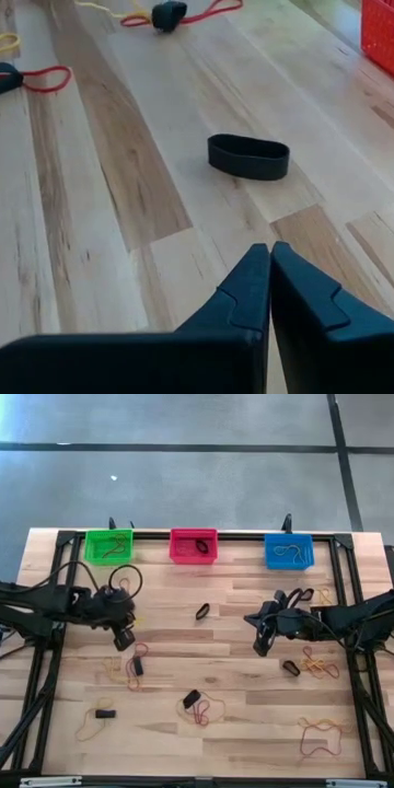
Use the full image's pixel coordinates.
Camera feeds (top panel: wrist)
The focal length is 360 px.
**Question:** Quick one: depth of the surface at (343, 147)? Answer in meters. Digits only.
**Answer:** 0.260

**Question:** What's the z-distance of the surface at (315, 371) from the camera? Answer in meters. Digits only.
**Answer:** 0.059

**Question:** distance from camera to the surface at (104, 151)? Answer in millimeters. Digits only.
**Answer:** 282

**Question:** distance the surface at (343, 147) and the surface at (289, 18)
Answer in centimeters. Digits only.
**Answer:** 21.3

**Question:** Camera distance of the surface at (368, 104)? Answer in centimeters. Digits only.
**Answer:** 28.8

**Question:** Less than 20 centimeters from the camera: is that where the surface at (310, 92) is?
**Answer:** Nope.

